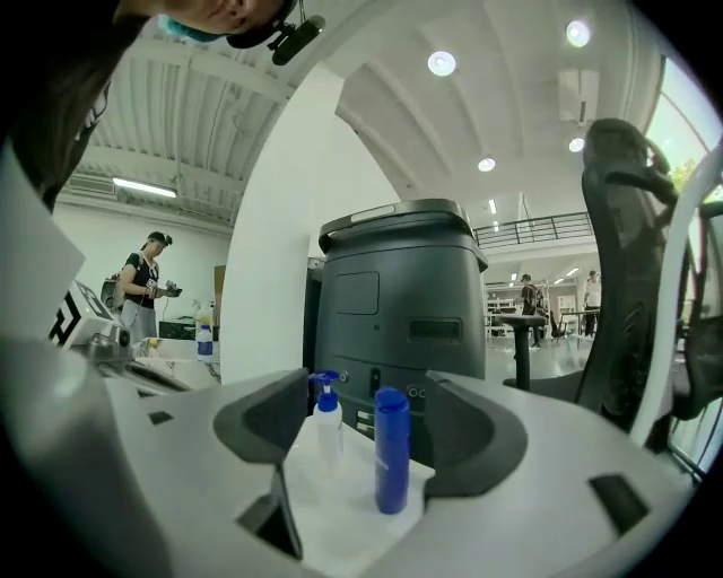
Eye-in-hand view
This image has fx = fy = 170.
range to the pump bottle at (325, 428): 20 cm
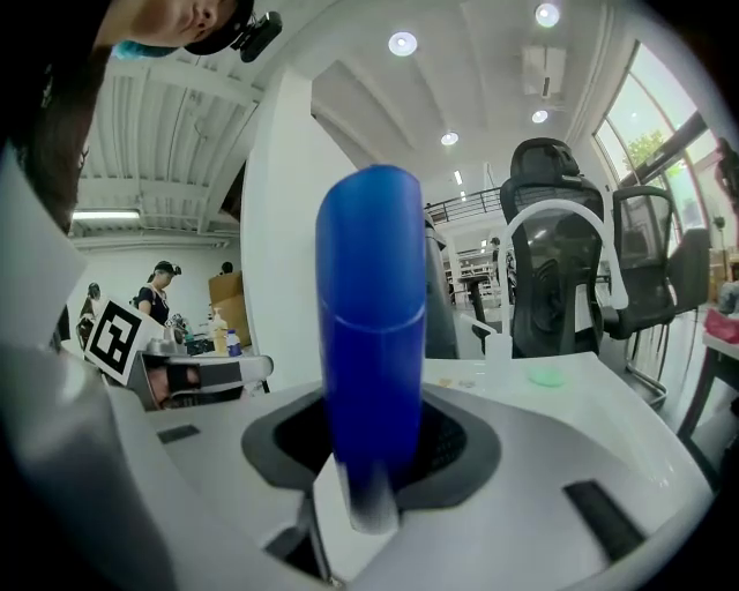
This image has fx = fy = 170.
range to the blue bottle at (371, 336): 6 cm
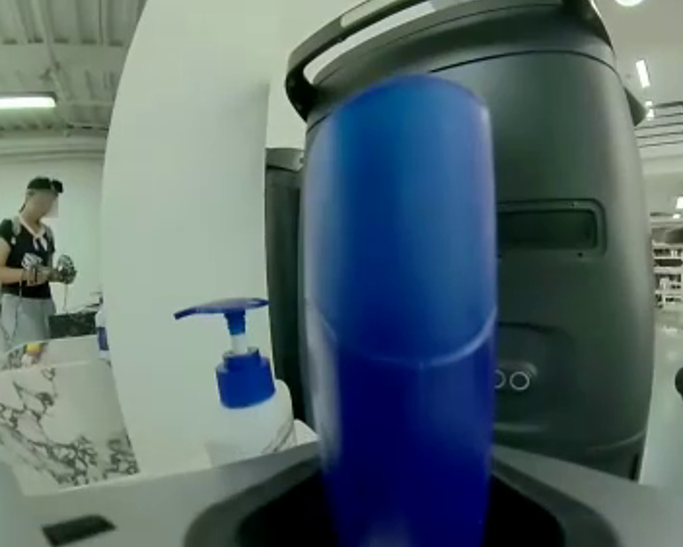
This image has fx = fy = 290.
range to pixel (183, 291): 43 cm
